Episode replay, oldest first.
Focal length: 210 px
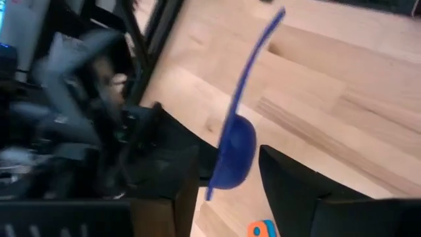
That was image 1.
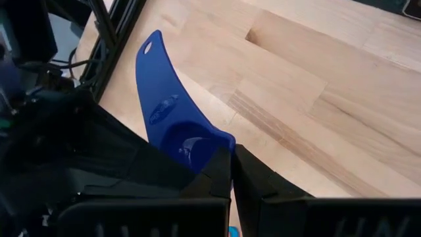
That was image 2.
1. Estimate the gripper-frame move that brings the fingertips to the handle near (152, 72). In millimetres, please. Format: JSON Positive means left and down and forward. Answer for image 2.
{"left_mm": 51, "down_mm": -36, "forward_mm": 52}
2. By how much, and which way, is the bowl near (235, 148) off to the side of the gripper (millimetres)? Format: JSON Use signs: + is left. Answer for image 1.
{"left_mm": -4}
